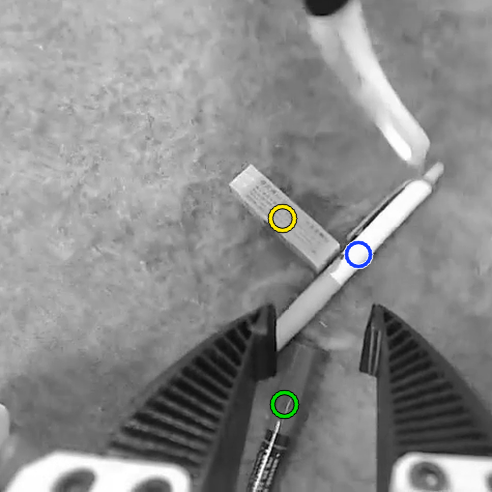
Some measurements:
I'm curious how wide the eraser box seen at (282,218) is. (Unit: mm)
16 millimeters

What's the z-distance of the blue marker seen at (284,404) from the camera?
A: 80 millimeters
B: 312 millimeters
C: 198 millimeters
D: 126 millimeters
C

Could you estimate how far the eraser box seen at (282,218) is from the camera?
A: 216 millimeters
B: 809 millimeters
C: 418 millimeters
A

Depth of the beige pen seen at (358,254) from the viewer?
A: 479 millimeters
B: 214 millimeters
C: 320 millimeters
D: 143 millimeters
B

